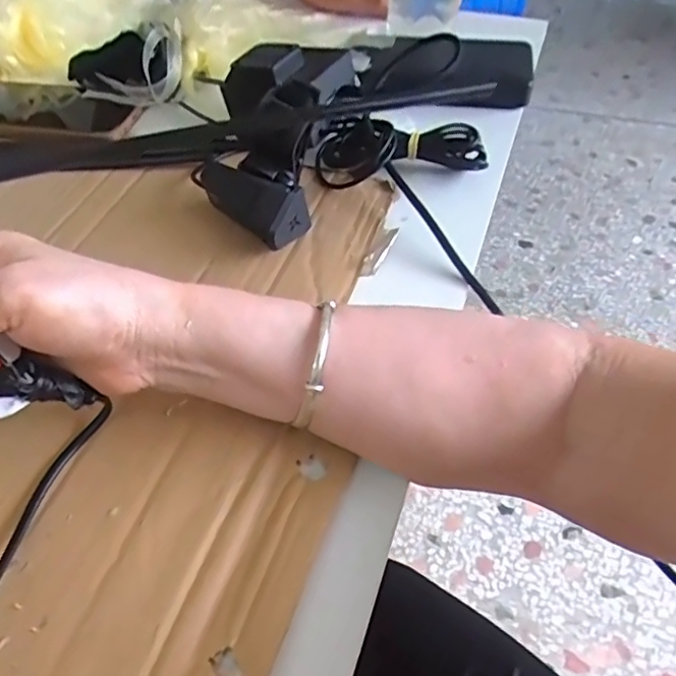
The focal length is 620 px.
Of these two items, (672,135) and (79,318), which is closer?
(79,318)

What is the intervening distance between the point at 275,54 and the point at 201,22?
0.332 feet

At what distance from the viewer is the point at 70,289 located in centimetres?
24.6

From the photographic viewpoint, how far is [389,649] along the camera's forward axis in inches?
21.84

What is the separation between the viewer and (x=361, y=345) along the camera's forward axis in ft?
0.900

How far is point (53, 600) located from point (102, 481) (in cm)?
5.4

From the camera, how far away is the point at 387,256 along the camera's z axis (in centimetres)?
40.4

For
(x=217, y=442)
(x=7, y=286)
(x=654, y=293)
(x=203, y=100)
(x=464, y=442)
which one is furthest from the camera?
(x=654, y=293)

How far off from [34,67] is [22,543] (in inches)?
18.47

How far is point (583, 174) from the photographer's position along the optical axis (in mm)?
1763

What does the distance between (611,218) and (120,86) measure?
4.511 feet

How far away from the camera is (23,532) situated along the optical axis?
0.920 feet

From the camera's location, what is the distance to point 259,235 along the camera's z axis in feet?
1.296

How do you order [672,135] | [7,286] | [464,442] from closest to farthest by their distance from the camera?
[7,286] < [464,442] < [672,135]

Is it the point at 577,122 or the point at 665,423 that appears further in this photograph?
the point at 577,122

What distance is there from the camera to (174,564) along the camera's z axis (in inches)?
10.78

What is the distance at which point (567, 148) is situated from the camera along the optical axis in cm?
182.6

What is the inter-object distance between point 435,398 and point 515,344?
0.043 meters

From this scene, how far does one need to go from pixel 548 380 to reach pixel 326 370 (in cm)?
9.6

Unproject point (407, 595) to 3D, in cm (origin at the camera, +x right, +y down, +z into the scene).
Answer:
(6.4, 23.6, 56.9)

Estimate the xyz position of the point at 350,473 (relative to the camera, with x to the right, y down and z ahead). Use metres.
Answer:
(0.006, 0.065, 0.299)

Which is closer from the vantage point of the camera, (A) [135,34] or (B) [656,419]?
(B) [656,419]

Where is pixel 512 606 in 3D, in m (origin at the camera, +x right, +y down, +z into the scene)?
(0.280, 0.431, 0.995)
